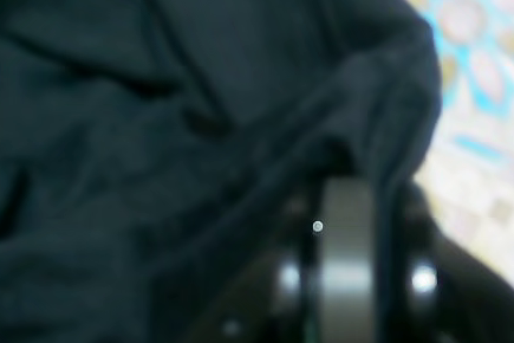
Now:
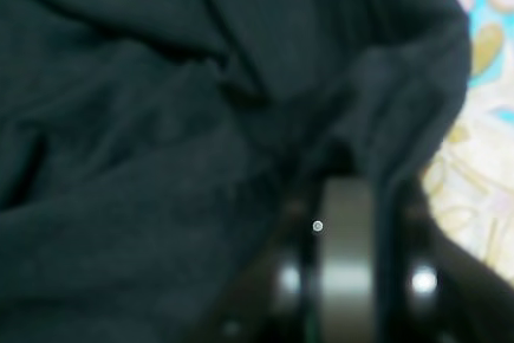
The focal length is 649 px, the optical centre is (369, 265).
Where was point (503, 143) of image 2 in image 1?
[461, 168]
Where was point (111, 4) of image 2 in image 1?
[82, 47]
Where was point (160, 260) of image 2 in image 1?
[130, 289]
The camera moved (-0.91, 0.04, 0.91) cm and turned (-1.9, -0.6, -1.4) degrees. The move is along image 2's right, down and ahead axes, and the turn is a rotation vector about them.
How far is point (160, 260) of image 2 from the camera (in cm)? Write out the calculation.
Same point in image 1: (130, 289)
Lens distortion: small
Corrected for the turn = (130, 289) rotated by (1.9, 0.6, 1.4) degrees = (138, 262)
Shift in x = 138 − 160 = -22 px
Pixels from centre = 138 − 369 = -231 px
Depth = (focal length × move right − pixels from centre × move ahead) / shift = (649 × (-0.91) − (-231) × 0.91) / (-22) = (-590.59 − (-210.21)) / (-22) = -380.38 / (-22) = 17.3 cm
